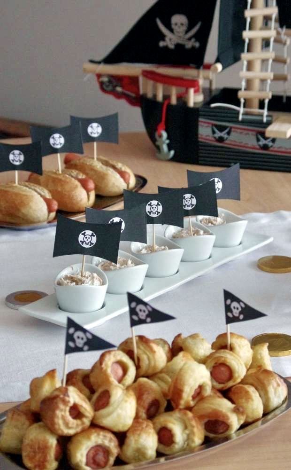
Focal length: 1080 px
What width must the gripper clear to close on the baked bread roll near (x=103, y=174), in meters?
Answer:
about 0.051 meters
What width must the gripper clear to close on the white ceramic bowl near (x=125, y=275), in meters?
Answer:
about 0.057 meters
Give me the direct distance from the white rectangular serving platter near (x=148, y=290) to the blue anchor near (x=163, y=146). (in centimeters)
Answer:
about 61.7 centimeters
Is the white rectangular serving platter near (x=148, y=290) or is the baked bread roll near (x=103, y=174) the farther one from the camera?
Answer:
the baked bread roll
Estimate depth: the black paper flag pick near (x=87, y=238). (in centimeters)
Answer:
about 112.6 centimeters
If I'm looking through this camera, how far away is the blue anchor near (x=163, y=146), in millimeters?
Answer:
about 1744 millimeters
